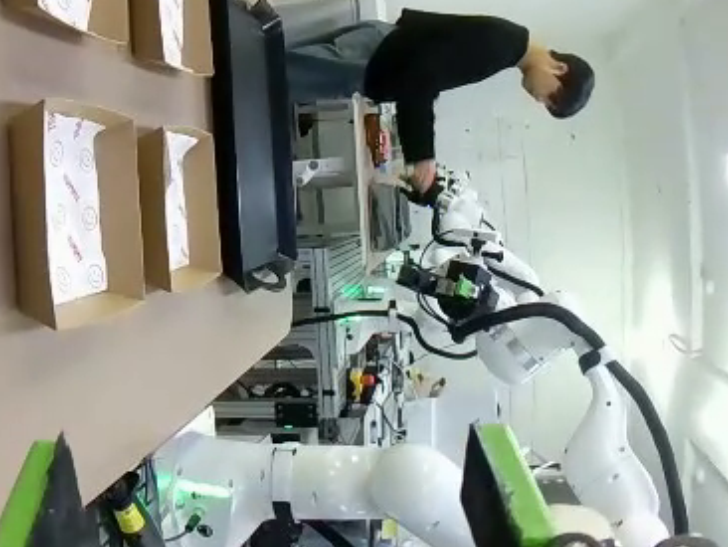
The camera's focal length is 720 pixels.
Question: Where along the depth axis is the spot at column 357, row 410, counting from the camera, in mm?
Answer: 2627 mm

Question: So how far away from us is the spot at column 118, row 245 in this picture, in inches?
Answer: 21.0 in

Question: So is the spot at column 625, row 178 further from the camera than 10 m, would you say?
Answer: no

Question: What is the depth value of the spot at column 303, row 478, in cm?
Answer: 98.7 cm

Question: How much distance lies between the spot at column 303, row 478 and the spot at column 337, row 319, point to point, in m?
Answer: 1.460 m

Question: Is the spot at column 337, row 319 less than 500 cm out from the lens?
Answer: yes

